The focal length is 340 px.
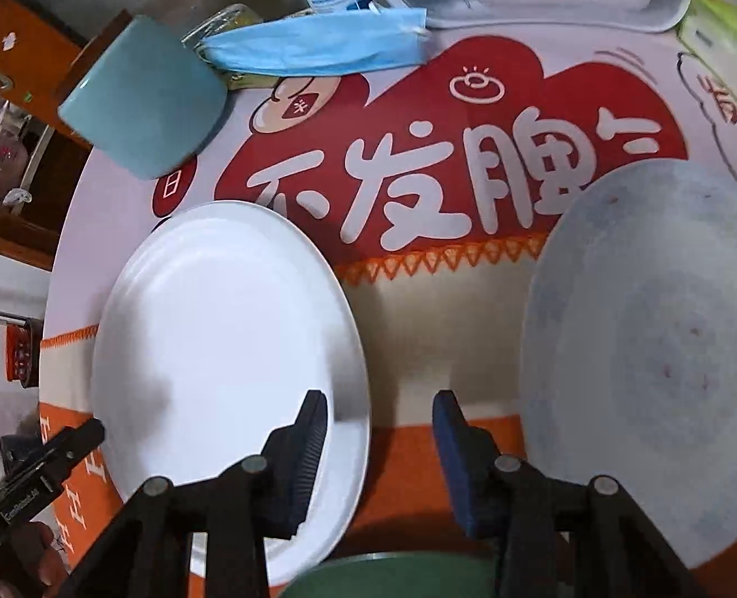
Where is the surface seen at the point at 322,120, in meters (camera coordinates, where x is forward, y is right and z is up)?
(0.199, -0.031, 0.117)

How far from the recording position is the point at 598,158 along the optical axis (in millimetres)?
138

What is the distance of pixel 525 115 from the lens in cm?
15.6

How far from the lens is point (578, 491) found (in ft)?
0.20

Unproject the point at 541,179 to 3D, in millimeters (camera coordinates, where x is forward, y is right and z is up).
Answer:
(146, 85, 60)

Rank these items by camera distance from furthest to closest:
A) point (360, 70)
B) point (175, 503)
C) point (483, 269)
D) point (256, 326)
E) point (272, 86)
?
point (272, 86) > point (360, 70) > point (256, 326) > point (483, 269) > point (175, 503)

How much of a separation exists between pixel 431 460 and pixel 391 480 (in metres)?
0.02

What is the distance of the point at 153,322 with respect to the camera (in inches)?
7.96

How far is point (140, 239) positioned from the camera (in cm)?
23.9

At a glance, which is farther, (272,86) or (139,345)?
(272,86)

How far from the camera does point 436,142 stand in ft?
0.55

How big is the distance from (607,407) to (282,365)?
15.1cm

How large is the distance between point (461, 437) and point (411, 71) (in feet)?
0.71

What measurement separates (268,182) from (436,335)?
140 millimetres

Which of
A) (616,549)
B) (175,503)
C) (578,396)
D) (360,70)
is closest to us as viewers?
(616,549)

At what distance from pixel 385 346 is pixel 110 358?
0.704 feet

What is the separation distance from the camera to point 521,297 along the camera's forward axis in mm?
138

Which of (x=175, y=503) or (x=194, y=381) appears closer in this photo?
(x=175, y=503)

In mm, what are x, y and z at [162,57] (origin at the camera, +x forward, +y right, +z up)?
(162, -148, 173)

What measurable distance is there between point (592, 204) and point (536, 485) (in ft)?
0.35

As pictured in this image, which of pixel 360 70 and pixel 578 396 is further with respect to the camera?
pixel 360 70

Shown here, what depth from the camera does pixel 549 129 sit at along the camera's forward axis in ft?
0.49

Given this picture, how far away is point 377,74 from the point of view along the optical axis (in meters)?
0.20
